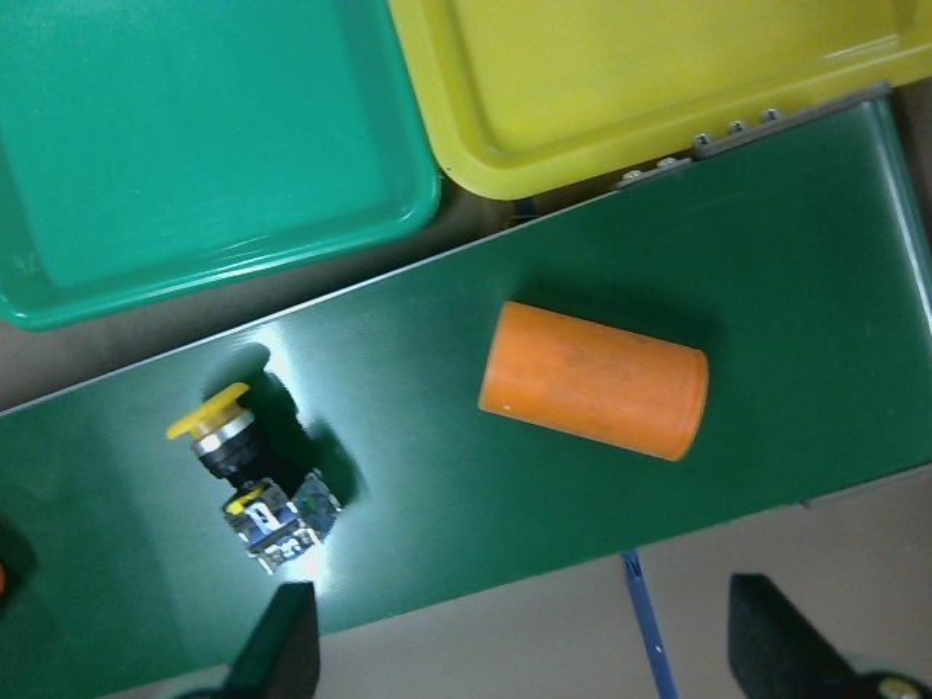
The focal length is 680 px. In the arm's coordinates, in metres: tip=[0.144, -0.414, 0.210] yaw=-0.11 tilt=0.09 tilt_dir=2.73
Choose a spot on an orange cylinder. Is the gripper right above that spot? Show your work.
Orange cylinder: pixel (616, 386)
Spot straight below the gripper: (524, 453)
Gap right in the picture ≈ 0.035 m
Gap up in the picture ≈ 0.035 m
Picture right, in the arm's axes = (cos(yaw), sin(yaw)) = (cos(-0.11), sin(-0.11)) = (0.994, -0.110)
Picture up, in the arm's axes = (-sin(yaw), cos(yaw)) = (0.110, 0.994)
Move = gap right × picture right + gap up × picture up = 0.035 × (0.994, -0.110) + 0.035 × (0.110, 0.994) = (0.039, 0.031) m
Target = tip + move = (0.144, -0.414) + (0.039, 0.031) = (0.183, -0.383) m
Length of the move = √(0.039² + 0.031²) = 0.050 m
Lined up (within 0.02 m)? 0.050 ≥ 0.02, so no
